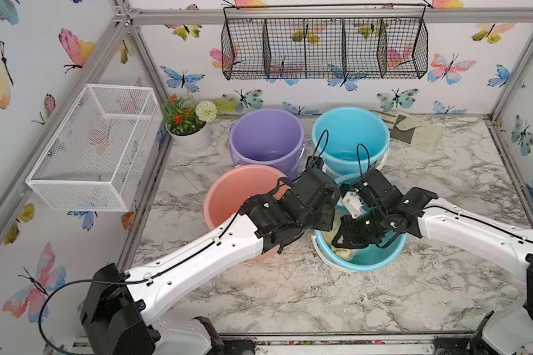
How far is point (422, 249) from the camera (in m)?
0.92
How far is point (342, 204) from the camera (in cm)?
78.5
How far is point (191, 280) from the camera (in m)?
0.45
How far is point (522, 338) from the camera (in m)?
0.56
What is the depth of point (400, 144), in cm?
115.9
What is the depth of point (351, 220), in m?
0.74
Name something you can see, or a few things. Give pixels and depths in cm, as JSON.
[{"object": "pink plastic bucket", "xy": [223, 191], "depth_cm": 83.7}, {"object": "purple plastic bucket", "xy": [271, 134], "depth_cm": 95.2}, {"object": "potted flower plant", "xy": [188, 125], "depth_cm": 102.1}, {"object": "beige patterned folded cloth", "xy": [406, 128], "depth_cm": 119.8}]
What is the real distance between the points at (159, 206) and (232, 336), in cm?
43.5
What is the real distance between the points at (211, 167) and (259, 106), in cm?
29.1
